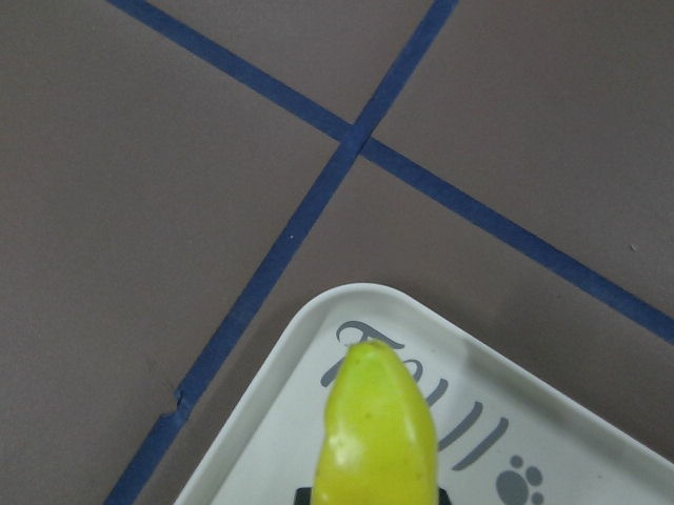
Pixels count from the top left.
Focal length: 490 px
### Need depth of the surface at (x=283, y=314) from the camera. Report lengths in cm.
I'd estimate 20.5 cm.

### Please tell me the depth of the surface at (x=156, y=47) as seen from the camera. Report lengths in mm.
It's about 224 mm away.

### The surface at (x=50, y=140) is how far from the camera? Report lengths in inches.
It's 8.5 in away.

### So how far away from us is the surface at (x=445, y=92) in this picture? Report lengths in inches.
About 8.7 in from the camera.

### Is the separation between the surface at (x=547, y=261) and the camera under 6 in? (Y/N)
N

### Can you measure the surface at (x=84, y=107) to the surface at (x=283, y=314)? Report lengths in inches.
Best guess: 5.1 in.

